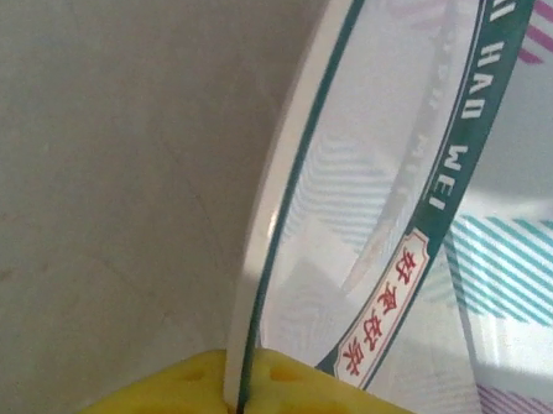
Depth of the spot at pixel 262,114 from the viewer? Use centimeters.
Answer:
12.5 cm.
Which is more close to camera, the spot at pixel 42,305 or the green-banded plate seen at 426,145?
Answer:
The spot at pixel 42,305.
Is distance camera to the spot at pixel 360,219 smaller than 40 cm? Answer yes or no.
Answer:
Yes.
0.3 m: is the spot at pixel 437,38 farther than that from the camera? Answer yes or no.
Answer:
No.
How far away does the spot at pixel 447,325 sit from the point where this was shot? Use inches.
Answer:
11.1 in.
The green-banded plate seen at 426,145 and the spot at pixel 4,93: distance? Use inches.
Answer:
6.0 in.
